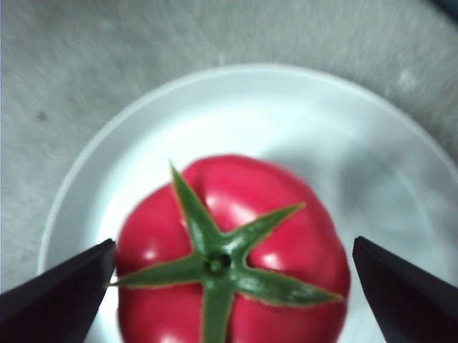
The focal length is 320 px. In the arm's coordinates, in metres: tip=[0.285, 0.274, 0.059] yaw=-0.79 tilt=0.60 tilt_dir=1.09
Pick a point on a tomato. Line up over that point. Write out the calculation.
Tomato: pixel (229, 250)
Spot straight below the gripper: (237, 247)
Gap right in the picture ≈ 0.004 m
Gap up in the picture ≈ 0.001 m
Picture right, in the arm's axes = (cos(yaw), sin(yaw)) = (cos(-0.79), sin(-0.79)) = (0.704, -0.710)
Picture up, in the arm's axes = (-sin(yaw), cos(yaw)) = (0.710, 0.704)
Move = gap right * picture right + gap up * picture up = 0.004 * (0.704, -0.710) + 0.001 * (0.710, 0.704) = (0.004, -0.002) m
Target = tip + move = (0.285, 0.274) + (0.004, -0.002) = (0.289, 0.272) m
Distance to move = sqrt(0.004^2 + (-0.002)^2) = 0.004 m
Lined up to begin with (within 0.02 m)? 0.004 < 0.02, so yes
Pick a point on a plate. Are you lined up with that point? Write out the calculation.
Plate: pixel (286, 107)
Spot straight below the gripper: (237, 247)
Gap right in the picture ≈ 0.018 m
Gap up in the picture ≈ 0.064 m
Picture right, in the arm's axes = (cos(yaw), sin(yaw)) = (cos(-0.79), sin(-0.79)) = (0.704, -0.710)
Picture up, in the arm's axes = (-sin(yaw), cos(yaw)) = (0.710, 0.704)
Move = gap right * picture right + gap up * picture up = 0.018 * (0.704, -0.710) + 0.064 * (0.710, 0.704) = (0.058, 0.032) m
Target = tip + move = (0.285, 0.274) + (0.058, 0.032) = (0.343, 0.306) m
Distance to move = sqrt(0.058^2 + 0.032^2) = 0.066 m
Lined up (within 0.02 m)? 0.066 >= 0.02, so no
